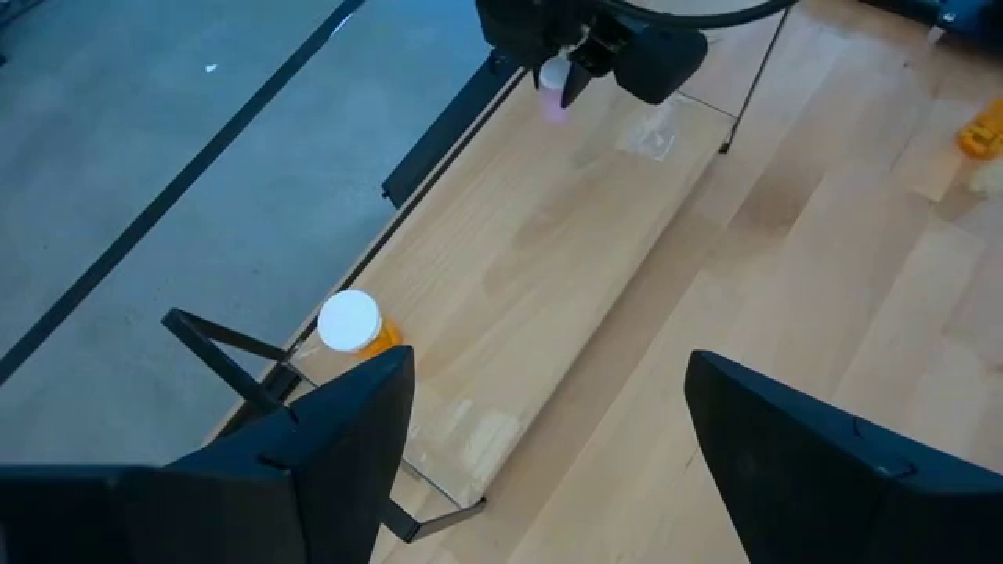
Tell me the distance from the viewpoint to the white cap at (350, 321).
14.4 inches
Quick one: is the white cap at (350, 321) under 4 inches wide?
yes
